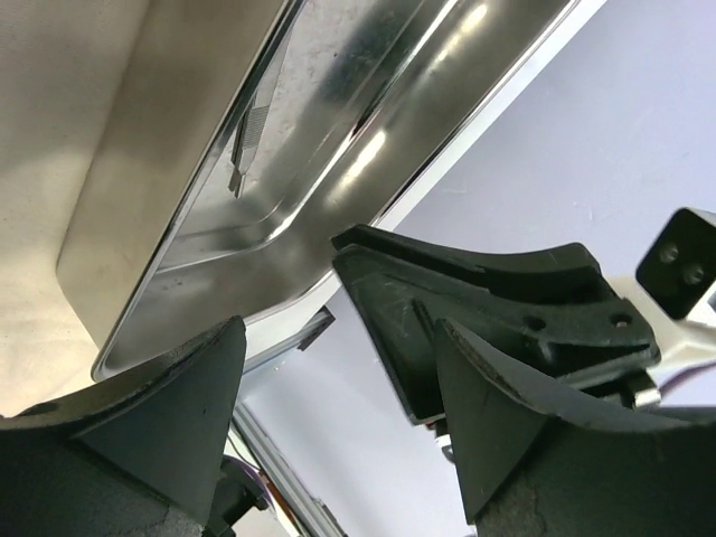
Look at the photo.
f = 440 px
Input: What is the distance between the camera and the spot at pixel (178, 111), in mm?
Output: The spot at pixel (178, 111) sits about 108 millimetres away.
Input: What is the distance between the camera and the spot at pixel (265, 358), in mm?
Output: The spot at pixel (265, 358) sits about 634 millimetres away.
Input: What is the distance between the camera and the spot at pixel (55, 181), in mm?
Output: The spot at pixel (55, 181) sits about 133 millimetres away.
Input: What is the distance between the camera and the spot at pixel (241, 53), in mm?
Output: The spot at pixel (241, 53) sits about 94 millimetres away.
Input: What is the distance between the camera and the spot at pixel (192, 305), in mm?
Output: The spot at pixel (192, 305) sits about 226 millimetres away.
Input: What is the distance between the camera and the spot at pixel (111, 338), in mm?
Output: The spot at pixel (111, 338) sits about 147 millimetres away.
